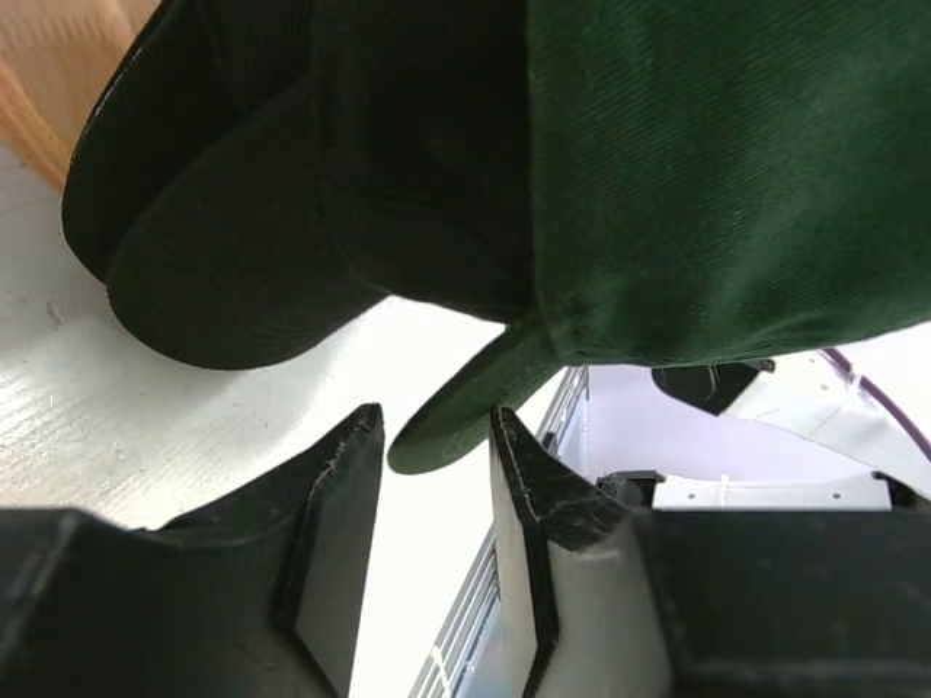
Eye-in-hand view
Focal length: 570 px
**Robot, how far are your fingertips from the dark green fabric baseball cap near (x=732, y=149)? Tell me briefly.**
Something like 9.5cm.

